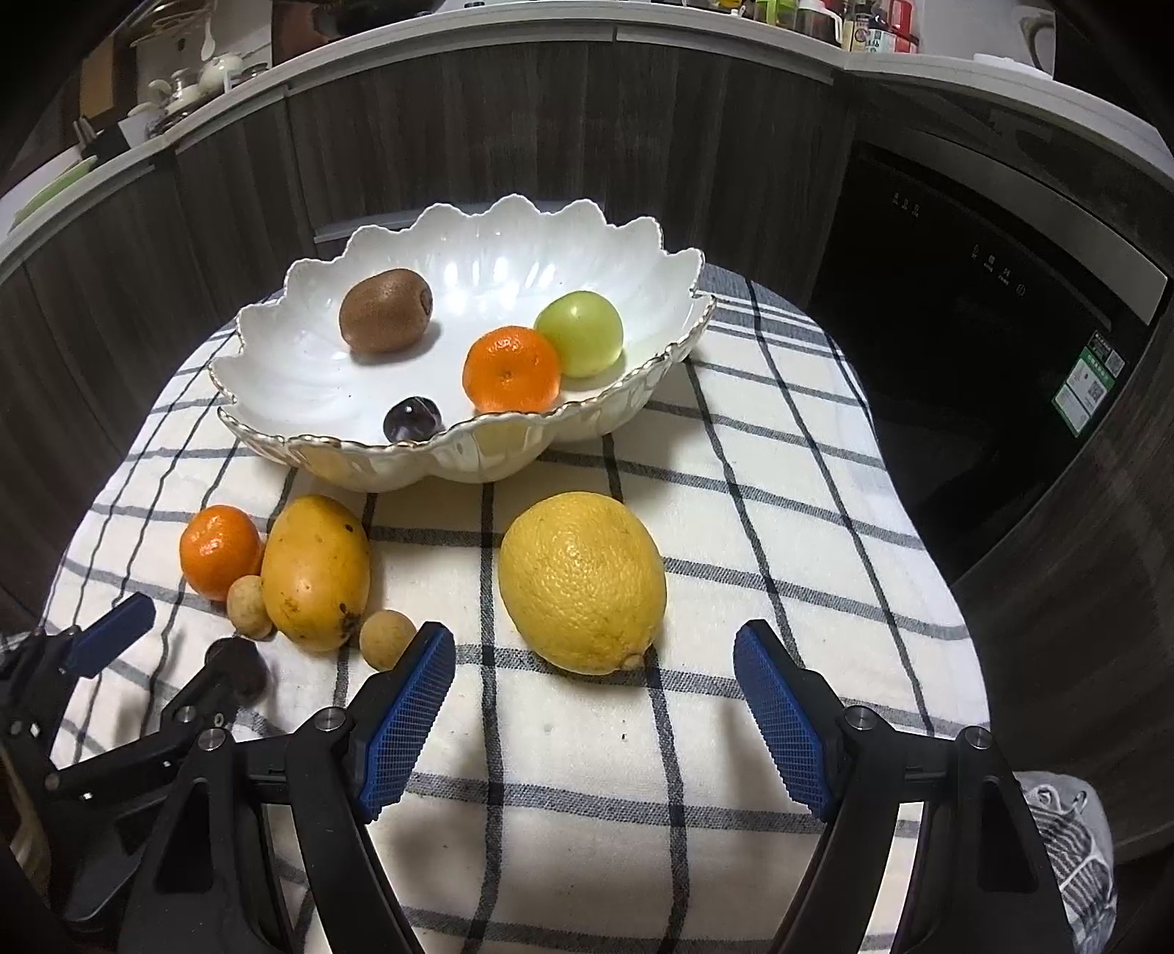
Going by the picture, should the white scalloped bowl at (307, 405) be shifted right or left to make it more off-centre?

left

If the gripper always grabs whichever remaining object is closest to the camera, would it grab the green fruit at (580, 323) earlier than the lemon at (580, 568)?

no

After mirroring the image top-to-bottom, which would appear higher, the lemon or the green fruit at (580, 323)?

the lemon

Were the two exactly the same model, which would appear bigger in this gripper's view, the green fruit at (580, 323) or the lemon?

the lemon

